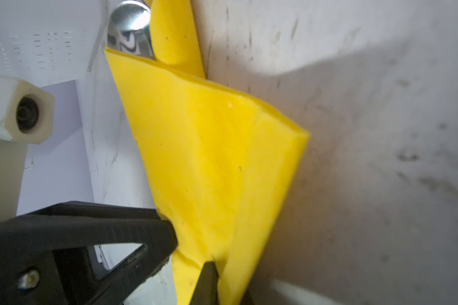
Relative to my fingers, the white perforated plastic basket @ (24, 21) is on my left.
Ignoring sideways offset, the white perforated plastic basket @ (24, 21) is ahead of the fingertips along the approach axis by 13.8cm.
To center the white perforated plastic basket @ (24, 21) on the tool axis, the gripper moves 15.7cm to the left and 9.9cm up.
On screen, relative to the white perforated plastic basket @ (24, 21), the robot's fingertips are lower.
